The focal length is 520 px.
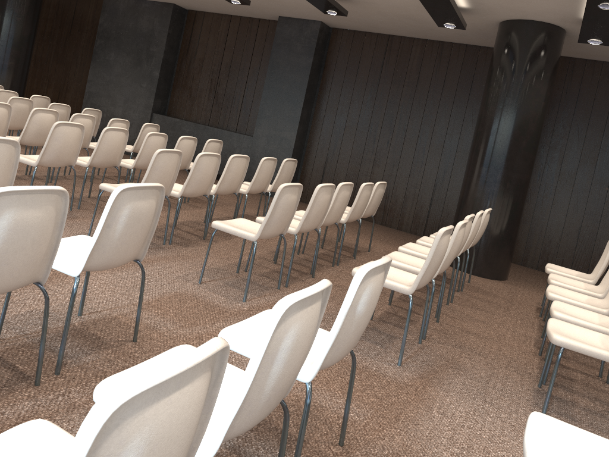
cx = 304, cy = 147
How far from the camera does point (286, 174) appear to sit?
6.59 m

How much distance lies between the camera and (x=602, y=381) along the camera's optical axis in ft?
12.3

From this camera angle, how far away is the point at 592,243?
24.2ft

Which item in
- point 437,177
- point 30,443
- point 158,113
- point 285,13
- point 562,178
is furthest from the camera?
point 158,113

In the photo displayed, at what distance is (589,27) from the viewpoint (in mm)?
5276

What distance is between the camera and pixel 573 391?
3.44 metres

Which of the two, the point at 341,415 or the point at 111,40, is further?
the point at 111,40

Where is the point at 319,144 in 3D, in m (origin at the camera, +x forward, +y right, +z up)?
(9.24, 0.26, 0.05)

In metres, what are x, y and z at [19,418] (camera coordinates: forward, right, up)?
(2.01, -1.10, -1.04)

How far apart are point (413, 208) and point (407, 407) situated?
5.86 meters

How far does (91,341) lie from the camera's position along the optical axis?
8.90ft

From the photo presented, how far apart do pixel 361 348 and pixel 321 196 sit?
4.46 ft

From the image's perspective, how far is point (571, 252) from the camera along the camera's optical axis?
748 centimetres

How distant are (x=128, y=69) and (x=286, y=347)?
10198 mm

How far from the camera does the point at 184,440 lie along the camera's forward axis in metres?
0.95

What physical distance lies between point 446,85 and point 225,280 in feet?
18.1

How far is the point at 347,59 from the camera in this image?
9.10 m

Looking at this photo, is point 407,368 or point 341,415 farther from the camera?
point 407,368

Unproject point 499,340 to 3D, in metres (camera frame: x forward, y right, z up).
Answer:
(4.14, 1.55, -1.53)

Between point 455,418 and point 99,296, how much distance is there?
7.31ft

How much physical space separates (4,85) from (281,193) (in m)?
9.03

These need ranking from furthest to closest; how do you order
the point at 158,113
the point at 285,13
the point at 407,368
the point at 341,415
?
the point at 158,113 → the point at 285,13 → the point at 407,368 → the point at 341,415

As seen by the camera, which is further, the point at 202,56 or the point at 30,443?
the point at 202,56
